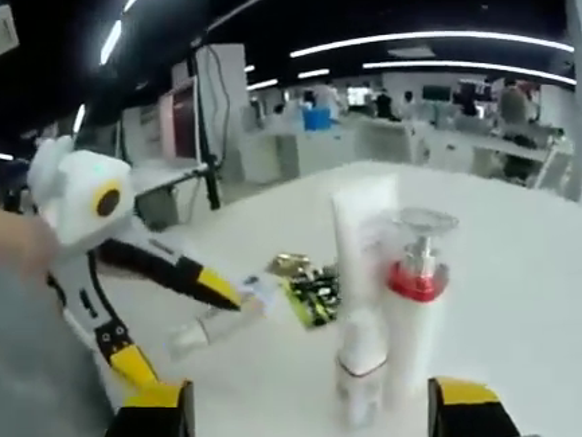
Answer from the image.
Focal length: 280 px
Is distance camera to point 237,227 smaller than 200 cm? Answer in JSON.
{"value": true}
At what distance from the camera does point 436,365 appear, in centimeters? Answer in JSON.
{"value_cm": 23.3}
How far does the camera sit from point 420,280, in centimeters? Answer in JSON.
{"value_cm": 16.5}
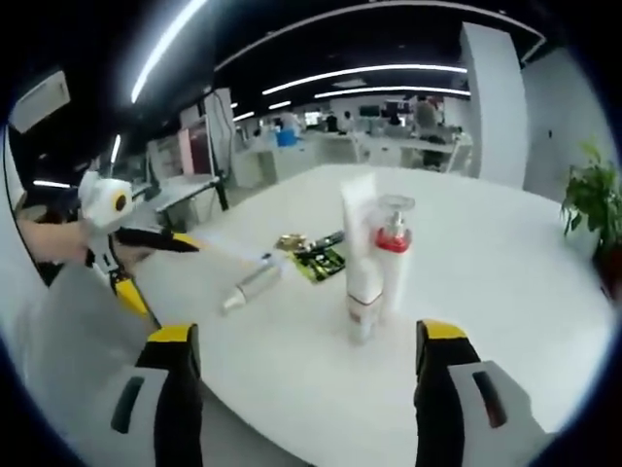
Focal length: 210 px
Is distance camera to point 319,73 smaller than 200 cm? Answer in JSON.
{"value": false}
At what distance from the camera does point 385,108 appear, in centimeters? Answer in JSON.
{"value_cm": 371.3}
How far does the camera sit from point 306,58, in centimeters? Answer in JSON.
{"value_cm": 312.3}
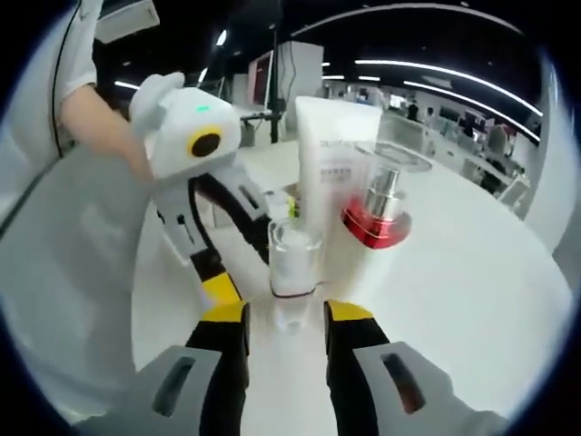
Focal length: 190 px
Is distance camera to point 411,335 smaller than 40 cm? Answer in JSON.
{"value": true}
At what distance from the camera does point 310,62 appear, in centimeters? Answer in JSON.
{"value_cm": 329.4}
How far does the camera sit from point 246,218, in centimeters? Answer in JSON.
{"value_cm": 16.6}
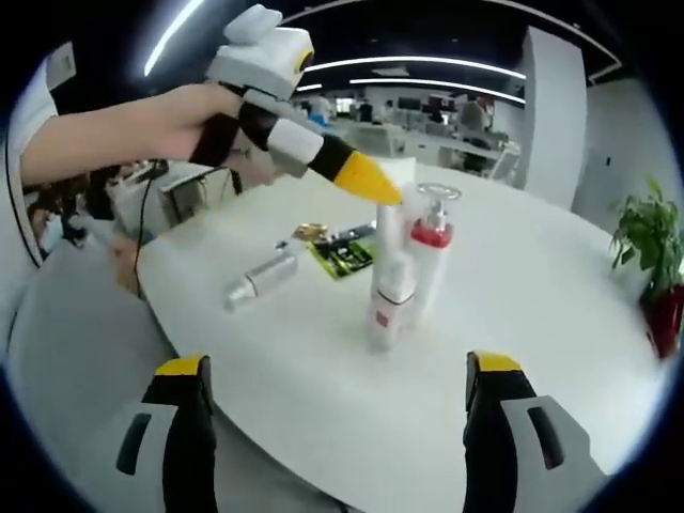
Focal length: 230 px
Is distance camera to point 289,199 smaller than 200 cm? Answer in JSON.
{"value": true}
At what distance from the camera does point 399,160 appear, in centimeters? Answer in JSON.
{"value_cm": 18.5}
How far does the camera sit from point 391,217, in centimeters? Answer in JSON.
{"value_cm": 19.7}
